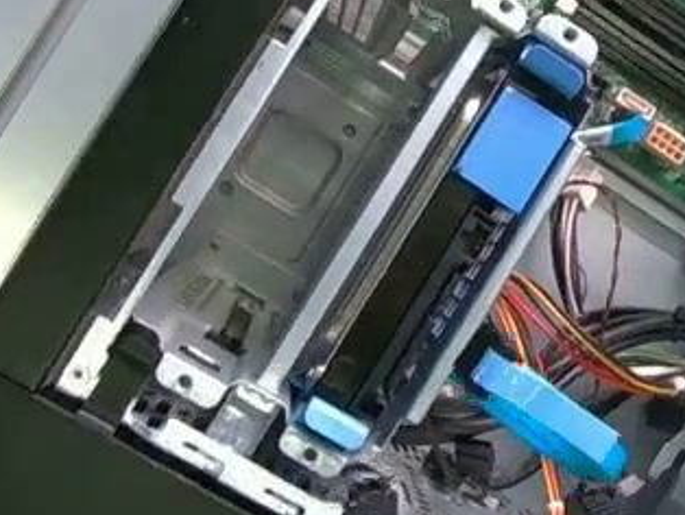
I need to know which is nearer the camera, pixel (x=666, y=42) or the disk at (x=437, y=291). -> The disk at (x=437, y=291)
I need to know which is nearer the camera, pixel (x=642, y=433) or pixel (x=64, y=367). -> Pixel (x=64, y=367)
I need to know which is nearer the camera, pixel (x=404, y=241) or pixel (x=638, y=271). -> Pixel (x=404, y=241)
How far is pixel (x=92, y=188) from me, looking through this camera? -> 0.201 m
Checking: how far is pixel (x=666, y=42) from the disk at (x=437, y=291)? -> 0.204 m
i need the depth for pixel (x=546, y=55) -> 0.213 m
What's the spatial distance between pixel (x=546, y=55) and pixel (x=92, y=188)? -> 0.115 m
